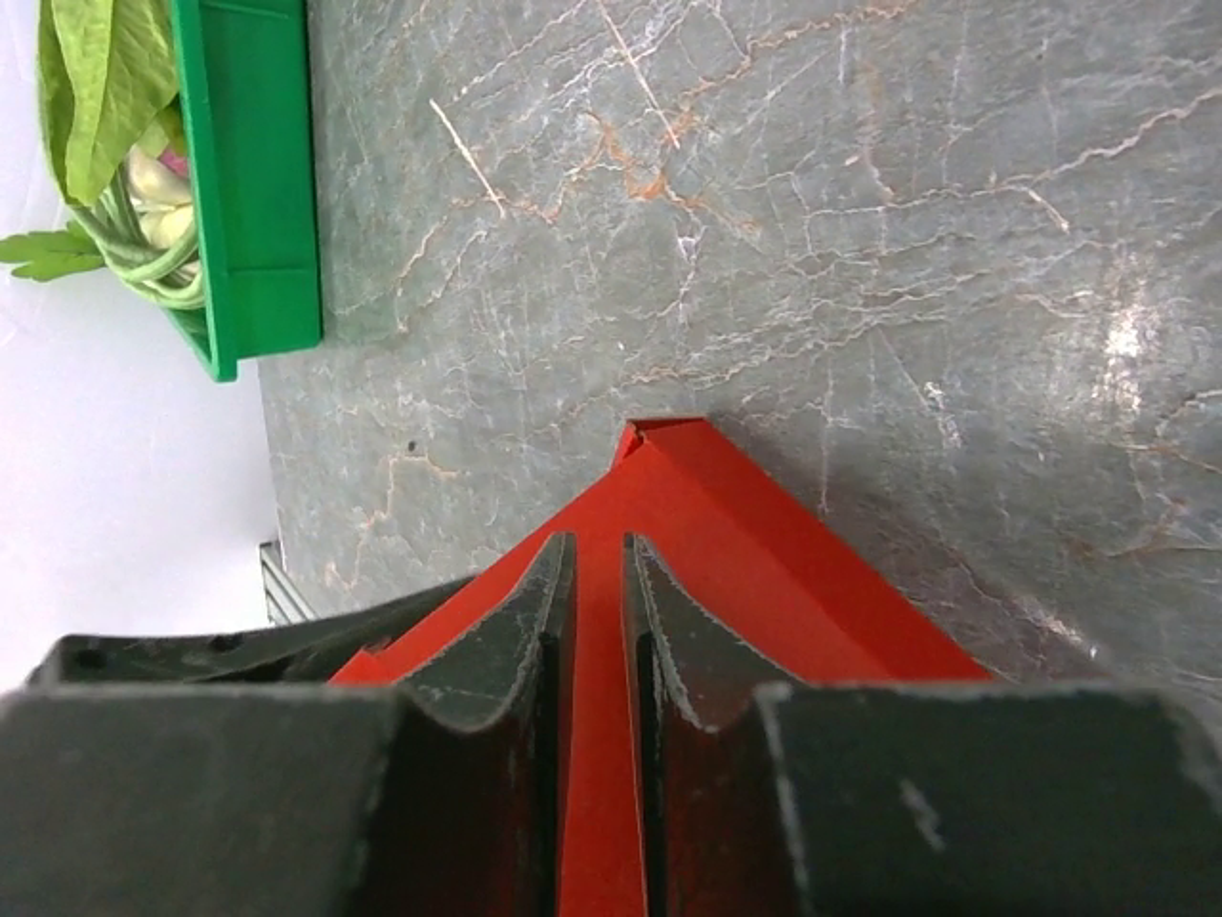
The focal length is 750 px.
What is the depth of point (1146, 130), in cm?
11.0
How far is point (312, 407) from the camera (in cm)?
48.4
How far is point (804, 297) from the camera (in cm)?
16.4
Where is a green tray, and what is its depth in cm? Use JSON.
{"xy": [243, 56], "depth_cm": 35.8}
